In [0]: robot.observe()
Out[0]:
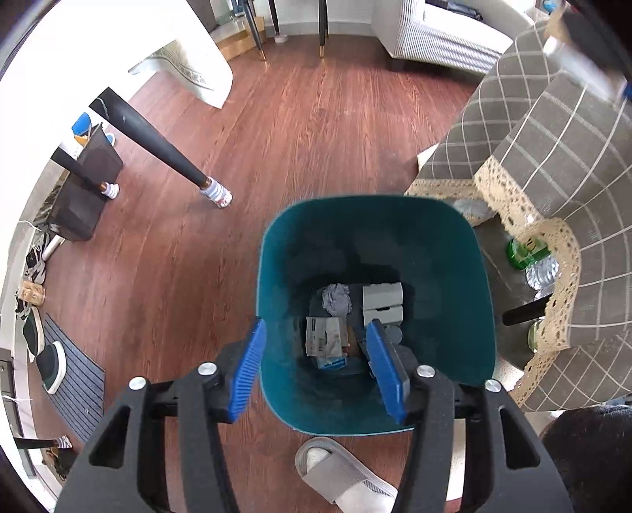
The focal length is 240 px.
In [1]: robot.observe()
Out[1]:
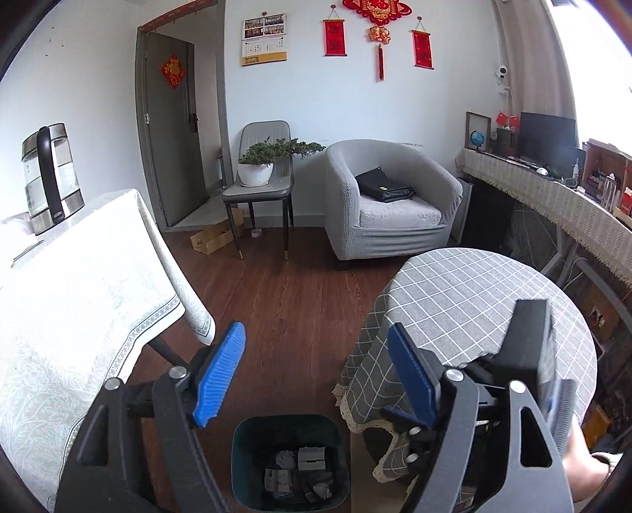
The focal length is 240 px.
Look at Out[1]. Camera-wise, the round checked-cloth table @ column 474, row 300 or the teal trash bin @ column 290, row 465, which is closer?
the round checked-cloth table
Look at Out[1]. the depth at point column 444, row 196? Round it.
115 cm
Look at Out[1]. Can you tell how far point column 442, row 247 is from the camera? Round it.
128 cm
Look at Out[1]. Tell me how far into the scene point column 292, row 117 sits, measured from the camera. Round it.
145 cm
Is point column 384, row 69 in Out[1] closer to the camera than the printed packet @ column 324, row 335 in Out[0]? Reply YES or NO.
NO
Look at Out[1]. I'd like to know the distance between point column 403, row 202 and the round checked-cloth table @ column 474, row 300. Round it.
100 cm
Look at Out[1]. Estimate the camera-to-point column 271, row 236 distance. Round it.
176 cm
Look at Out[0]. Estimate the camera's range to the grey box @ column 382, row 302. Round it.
42 cm
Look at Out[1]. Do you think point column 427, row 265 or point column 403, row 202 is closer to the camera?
point column 427, row 265
